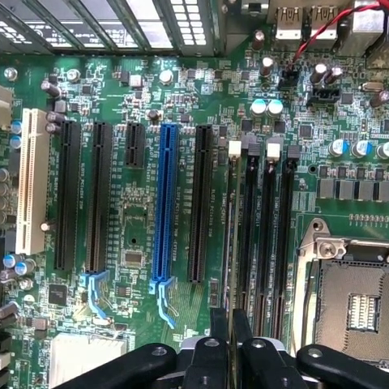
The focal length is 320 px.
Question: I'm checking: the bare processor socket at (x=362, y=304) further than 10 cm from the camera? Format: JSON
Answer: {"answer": true}

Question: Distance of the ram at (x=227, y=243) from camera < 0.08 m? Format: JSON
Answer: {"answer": false}

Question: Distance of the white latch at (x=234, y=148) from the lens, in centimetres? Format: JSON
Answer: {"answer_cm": 17}

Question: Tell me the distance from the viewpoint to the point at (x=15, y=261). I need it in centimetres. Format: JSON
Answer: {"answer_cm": 20}

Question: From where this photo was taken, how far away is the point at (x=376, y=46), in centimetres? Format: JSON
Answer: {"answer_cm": 16}

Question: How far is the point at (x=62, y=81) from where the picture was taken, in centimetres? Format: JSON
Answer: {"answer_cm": 20}

